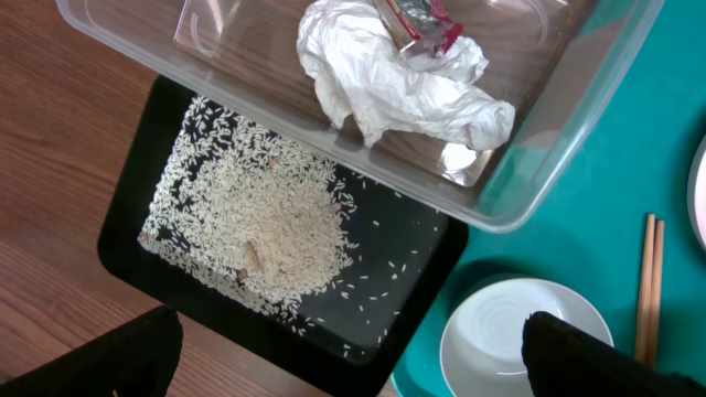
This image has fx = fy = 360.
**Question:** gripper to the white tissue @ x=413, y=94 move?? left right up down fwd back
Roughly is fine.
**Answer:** To get to the white tissue @ x=413, y=94: 4 cm right, 3 cm up and 18 cm forward.

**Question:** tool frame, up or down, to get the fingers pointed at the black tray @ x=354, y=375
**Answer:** To aim directly at the black tray @ x=354, y=375, the end effector must shift, in its own frame, down.

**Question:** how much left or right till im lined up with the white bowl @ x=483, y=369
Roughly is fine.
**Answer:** 11 cm right, approximately.

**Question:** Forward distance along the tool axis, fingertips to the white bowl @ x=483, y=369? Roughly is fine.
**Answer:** Approximately 14 cm.

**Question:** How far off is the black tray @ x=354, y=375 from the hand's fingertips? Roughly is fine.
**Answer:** 26 cm, roughly.

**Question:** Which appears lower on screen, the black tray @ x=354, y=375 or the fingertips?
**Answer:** In the photo, the black tray @ x=354, y=375 appears lower than the fingertips.

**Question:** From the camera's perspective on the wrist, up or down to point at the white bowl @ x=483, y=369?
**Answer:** Down, in the image.

